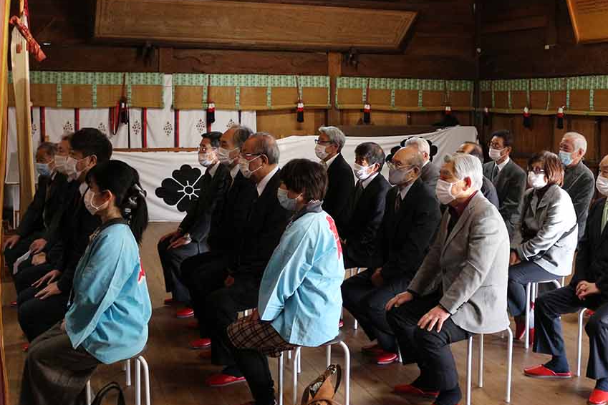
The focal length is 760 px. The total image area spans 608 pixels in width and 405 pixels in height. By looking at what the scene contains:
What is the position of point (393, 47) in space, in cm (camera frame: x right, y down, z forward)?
(143, -247, 1198)

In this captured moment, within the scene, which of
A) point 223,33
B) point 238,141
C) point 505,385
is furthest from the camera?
point 223,33

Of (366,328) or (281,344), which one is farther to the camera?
(366,328)

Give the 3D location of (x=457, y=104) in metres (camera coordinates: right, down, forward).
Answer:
(2.57, -1.63, 12.55)

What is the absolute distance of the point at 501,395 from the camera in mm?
4585

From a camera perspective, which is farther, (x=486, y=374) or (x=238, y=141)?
(x=238, y=141)

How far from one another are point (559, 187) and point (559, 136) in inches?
226

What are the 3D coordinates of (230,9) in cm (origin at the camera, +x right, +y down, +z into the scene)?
(-105, -278, 1091)

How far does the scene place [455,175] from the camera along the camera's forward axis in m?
4.29

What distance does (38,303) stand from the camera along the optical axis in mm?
4528

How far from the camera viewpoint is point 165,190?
33.1 feet

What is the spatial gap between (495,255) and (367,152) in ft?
5.68

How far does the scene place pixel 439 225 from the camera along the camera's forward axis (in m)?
4.84

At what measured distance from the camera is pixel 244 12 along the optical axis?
36.2 ft

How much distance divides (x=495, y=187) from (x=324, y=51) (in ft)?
18.7

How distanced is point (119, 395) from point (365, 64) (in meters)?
9.08

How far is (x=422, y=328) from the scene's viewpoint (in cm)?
417

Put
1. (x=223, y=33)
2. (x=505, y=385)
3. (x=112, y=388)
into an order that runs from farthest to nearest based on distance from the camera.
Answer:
(x=223, y=33), (x=505, y=385), (x=112, y=388)

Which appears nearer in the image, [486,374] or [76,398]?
[76,398]

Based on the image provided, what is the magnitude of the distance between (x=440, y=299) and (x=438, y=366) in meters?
0.39

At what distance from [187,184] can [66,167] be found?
4.32 meters

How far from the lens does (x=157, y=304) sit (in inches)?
263

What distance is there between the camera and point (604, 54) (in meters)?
9.76
